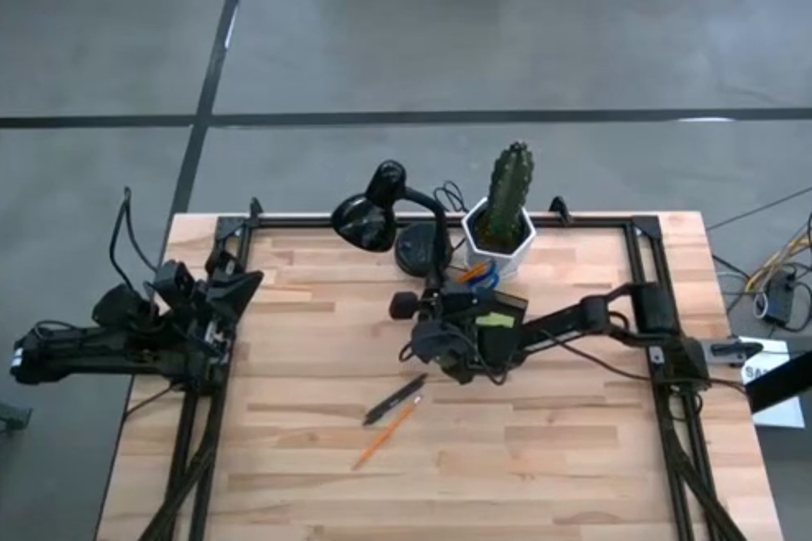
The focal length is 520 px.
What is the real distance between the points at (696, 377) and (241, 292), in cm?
75.6
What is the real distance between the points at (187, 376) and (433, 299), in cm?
45.1
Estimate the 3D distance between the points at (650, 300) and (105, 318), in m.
0.738
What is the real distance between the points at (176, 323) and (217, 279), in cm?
8.8
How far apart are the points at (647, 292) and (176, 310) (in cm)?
65.7
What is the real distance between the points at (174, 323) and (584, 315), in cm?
58.2
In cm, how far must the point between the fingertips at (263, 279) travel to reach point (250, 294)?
2.9
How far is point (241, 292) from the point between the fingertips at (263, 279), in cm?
3.5
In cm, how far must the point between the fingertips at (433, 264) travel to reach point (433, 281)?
4.7
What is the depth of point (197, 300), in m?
0.740
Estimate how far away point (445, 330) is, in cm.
78.8
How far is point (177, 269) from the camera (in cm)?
71.9
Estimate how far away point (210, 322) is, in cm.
73.2
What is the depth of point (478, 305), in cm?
91.6
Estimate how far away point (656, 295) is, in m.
0.710
